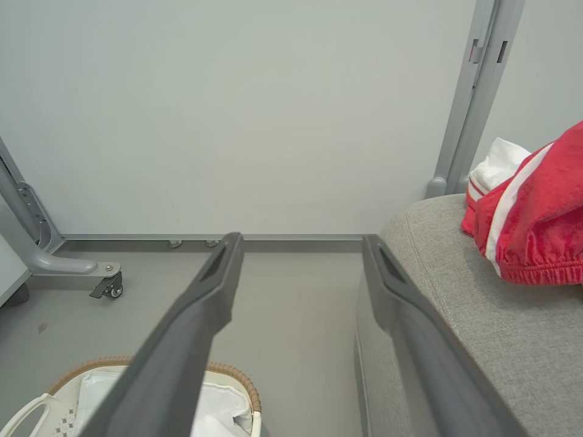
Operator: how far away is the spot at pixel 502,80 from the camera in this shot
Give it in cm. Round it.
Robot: Approximately 54 cm
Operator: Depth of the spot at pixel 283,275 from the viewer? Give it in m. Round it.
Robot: Approximately 0.74 m
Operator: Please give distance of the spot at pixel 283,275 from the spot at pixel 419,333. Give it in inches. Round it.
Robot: Approximately 27 in
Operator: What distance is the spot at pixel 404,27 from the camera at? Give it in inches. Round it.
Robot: Approximately 20 in
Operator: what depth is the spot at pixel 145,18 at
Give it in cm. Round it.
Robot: Approximately 50 cm
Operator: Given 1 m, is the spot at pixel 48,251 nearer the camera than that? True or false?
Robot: True
